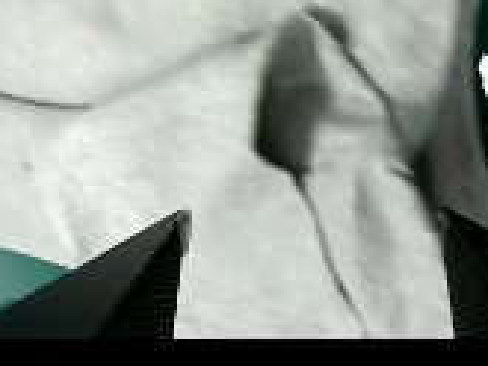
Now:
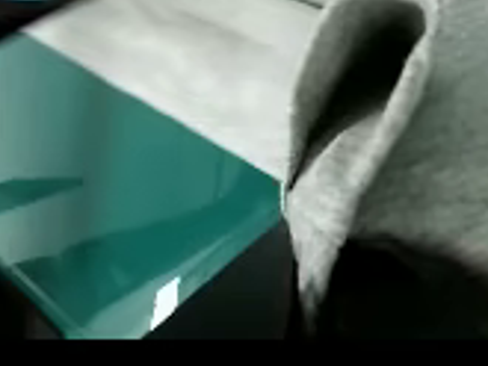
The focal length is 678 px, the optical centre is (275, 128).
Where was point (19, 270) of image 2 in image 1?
out of view
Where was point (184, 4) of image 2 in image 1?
out of view
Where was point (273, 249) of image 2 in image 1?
on the gripper
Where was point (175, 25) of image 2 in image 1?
out of view
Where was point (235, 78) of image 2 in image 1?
out of view
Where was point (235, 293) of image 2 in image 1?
on the gripper
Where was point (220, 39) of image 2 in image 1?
out of view
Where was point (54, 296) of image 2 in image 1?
out of view
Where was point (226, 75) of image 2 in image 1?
out of view
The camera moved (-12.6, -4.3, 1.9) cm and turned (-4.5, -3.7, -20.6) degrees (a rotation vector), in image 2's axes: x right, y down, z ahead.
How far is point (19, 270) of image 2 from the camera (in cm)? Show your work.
Same point in image 1: out of view, so can't triangulate
Estimated depth ~ 68.3 cm
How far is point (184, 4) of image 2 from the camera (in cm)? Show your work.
Same point in image 1: out of view, so can't triangulate
Estimated depth ~ 39.9 cm
